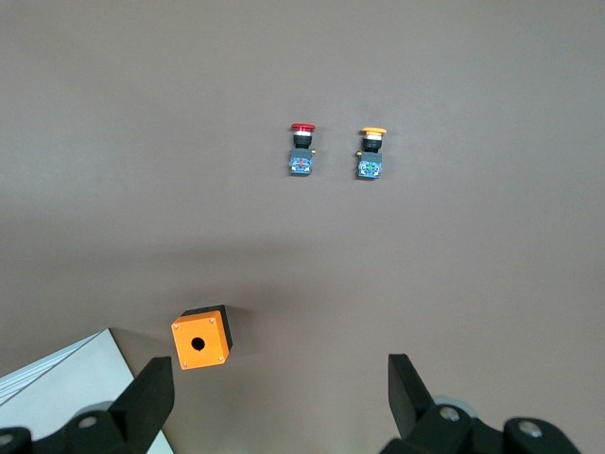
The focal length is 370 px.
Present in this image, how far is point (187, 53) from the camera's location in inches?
22.74

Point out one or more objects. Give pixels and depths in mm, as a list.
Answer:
- cabinet (66, 392): 488 mm

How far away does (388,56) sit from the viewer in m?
0.573

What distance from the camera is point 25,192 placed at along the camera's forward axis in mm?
609

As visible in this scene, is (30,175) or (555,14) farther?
(30,175)

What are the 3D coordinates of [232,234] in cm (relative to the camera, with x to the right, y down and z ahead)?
(-12.2, 0.9, 61.3)

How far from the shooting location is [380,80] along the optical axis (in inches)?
22.75

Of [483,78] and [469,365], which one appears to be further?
[469,365]

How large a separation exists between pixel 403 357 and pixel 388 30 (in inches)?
22.24

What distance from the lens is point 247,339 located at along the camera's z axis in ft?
2.085

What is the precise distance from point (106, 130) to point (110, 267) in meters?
0.228

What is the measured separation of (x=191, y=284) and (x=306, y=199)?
24.5 cm

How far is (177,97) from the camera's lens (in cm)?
58.7

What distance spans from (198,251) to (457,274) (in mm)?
437

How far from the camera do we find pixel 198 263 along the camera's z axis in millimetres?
620

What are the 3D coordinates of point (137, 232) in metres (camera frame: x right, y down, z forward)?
(-0.282, 0.006, 0.615)

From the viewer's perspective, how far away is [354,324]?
62.9cm
